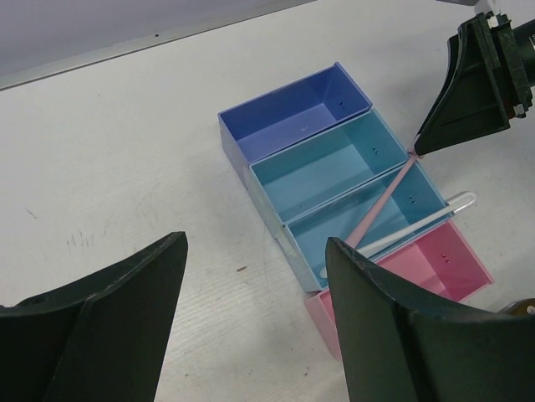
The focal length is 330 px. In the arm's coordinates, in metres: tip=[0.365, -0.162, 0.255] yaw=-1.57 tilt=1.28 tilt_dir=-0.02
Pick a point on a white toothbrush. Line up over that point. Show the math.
White toothbrush: pixel (418, 224)
Where the gripper would land: (245, 301)
Error right in the picture ≈ 0.179 m
Error up in the picture ≈ 0.075 m
Picture right, in the arm's axes = (cos(yaw), sin(yaw)) = (cos(-1.57), sin(-1.57)) = (0.001, -1.000)
Picture up, in the arm's axes = (-sin(yaw), cos(yaw)) = (1.000, 0.001)
Move = error right × picture right + error up × picture up = 0.179 × (0.001, -1.000) + 0.075 × (1.000, 0.001) = (0.075, -0.179) m
Target = tip + move = (0.365, -0.162) + (0.075, -0.179) = (0.440, -0.341) m
Length of the move = √(0.075² + (-0.179)²) = 0.194 m
Lined up to begin with (within 0.02 m)? 0.194 ≥ 0.02, so no
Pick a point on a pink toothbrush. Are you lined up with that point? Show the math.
Pink toothbrush: pixel (380, 205)
Where the gripper would land: (245, 301)
Error right in the picture ≈ 0.145 m
Error up in the picture ≈ 0.100 m
Picture right, in the arm's axes = (cos(yaw), sin(yaw)) = (cos(-1.57), sin(-1.57)) = (0.001, -1.000)
Picture up, in the arm's axes = (-sin(yaw), cos(yaw)) = (1.000, 0.001)
Move = error right × picture right + error up × picture up = 0.145 × (0.001, -1.000) + 0.100 × (1.000, 0.001) = (0.100, -0.145) m
Target = tip + move = (0.365, -0.162) + (0.100, -0.145) = (0.465, -0.307) m
Length of the move = √(0.100² + (-0.145)²) = 0.176 m
Lined up (within 0.02 m)? 0.176 ≥ 0.02, so no
